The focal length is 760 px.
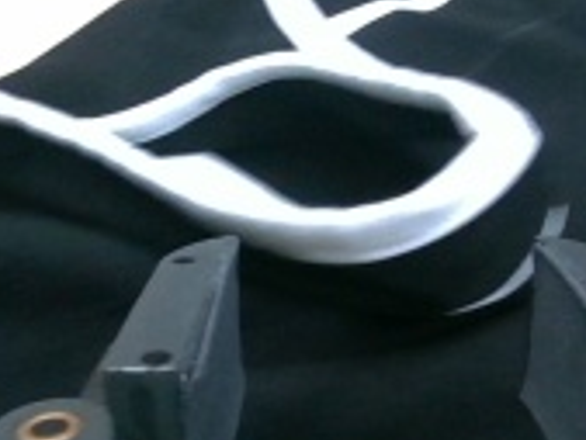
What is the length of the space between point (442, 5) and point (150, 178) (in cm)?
12.6

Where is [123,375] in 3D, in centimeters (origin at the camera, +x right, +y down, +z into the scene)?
(-1.6, 1.5, 7.2)

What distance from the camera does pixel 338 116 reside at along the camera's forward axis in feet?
0.634

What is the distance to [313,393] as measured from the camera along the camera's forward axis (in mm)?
142

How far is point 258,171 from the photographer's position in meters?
0.186

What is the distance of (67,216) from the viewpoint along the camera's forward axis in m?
0.166

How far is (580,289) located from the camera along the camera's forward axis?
0.086m

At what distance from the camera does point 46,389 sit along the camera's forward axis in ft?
0.438

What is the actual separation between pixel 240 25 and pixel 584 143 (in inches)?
4.08

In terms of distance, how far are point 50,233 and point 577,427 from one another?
113 mm

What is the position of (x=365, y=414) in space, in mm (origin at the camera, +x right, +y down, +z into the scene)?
(14, 36, 138)

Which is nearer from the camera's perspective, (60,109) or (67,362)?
(67,362)

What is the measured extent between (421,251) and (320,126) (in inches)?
1.86

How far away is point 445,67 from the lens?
222 millimetres

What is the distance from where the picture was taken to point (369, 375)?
0.148 metres

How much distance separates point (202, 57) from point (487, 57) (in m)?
0.086

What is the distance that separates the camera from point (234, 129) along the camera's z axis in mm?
191

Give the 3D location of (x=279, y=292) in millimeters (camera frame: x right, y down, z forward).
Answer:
(-3, 16, 163)

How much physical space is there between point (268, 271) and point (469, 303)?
0.045m
